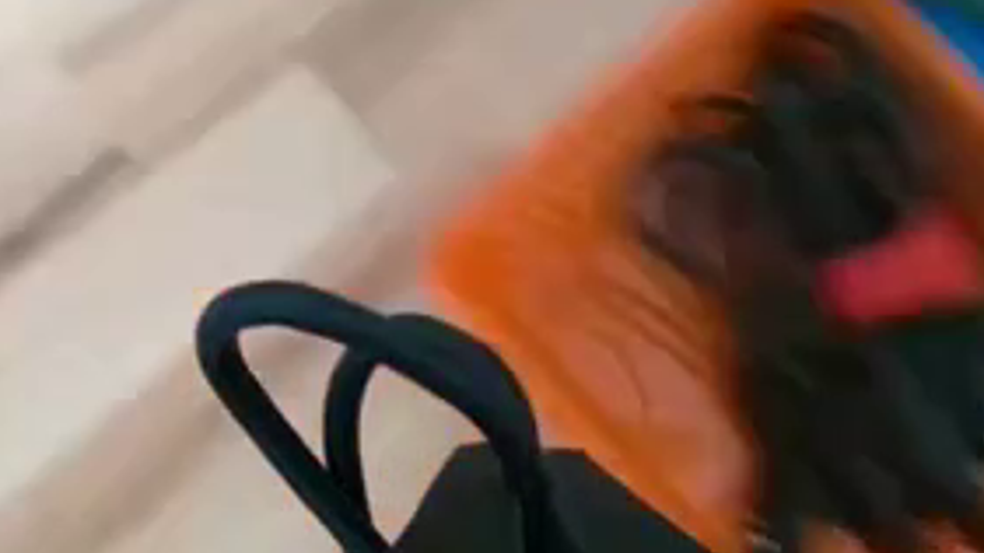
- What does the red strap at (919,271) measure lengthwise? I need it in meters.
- about 0.035 meters
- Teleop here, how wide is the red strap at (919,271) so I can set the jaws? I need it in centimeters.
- about 1.9 centimeters
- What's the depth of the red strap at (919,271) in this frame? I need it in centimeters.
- about 24.4 centimeters
